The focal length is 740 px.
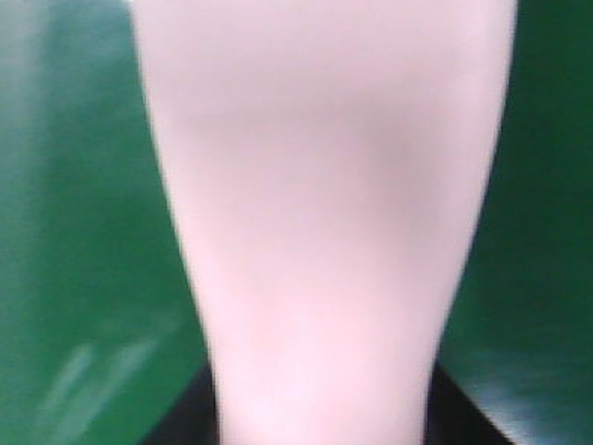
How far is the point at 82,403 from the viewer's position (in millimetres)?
205

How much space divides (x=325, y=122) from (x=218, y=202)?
1.5 cm

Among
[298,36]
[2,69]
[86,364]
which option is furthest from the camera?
[86,364]

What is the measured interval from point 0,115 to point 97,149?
0.080ft

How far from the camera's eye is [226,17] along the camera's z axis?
73 mm

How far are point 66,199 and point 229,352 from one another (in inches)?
4.48

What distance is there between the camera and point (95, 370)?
0.661 ft

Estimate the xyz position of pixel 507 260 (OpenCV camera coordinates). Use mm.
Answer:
(52, 9, 183)

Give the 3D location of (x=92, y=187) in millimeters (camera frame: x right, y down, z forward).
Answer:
(-51, -9, 186)

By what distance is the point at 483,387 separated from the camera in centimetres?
19.5

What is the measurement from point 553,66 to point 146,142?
97mm

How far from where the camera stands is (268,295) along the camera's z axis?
0.269ft

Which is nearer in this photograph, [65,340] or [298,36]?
[298,36]

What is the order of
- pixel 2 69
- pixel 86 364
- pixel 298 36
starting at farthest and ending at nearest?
pixel 86 364 → pixel 2 69 → pixel 298 36

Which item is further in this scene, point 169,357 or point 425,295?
point 169,357

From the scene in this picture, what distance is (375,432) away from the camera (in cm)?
8.6

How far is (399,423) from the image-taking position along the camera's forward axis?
87mm

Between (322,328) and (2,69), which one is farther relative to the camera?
(2,69)

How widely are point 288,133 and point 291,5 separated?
1.3 centimetres

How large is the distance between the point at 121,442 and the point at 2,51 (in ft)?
0.353

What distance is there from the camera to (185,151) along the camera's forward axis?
81 millimetres

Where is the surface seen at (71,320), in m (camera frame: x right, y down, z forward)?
(-0.059, 0.026, 0.197)

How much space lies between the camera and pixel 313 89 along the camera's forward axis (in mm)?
74
